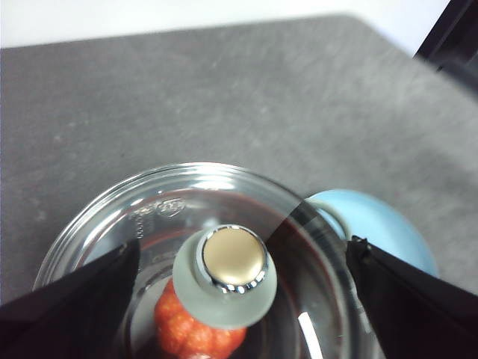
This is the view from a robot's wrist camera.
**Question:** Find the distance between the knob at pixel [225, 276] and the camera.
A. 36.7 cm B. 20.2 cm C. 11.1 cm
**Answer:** B

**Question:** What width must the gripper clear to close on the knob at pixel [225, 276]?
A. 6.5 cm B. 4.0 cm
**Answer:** B

